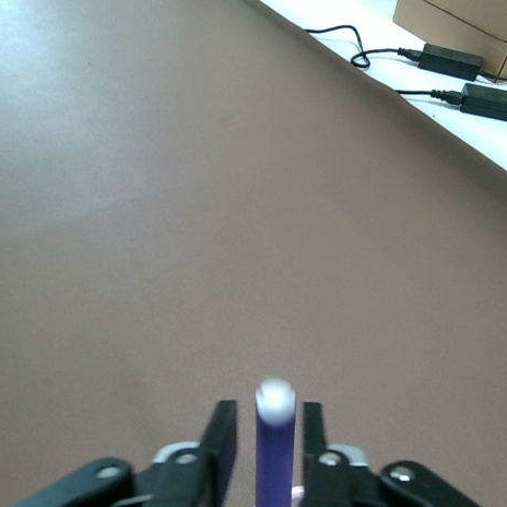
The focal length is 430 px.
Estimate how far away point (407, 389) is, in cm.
33.9
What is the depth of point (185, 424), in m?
0.303
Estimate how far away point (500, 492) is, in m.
0.295
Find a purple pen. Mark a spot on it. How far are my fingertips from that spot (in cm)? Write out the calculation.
Where the fingertips would meet: at (268, 427), depth: about 16.4 cm
Purple pen: at (275, 398), depth: about 14.0 cm
Ahead = object depth - fingertip depth = 14.0 - 16.4 = -2.4 cm
Right of the fingertips: about 0.4 cm
Down from the fingertips: about -1.9 cm
Straight-line distance = sqrt(ahead^2 + right^2 + down^2) = sqrt((-2.4)^2 + 0.4^2 + (-1.9)^2) = 3.1 cm
